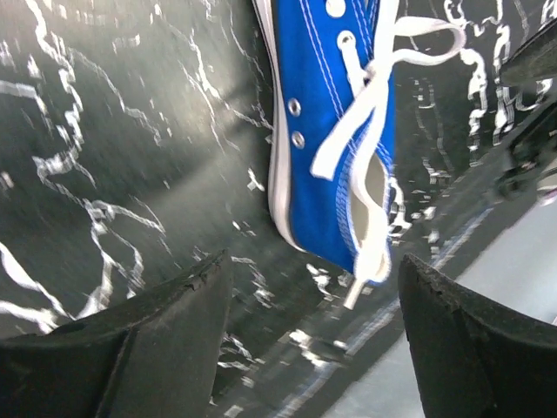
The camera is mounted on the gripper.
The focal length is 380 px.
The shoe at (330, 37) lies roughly 10.8cm from the fingertips.
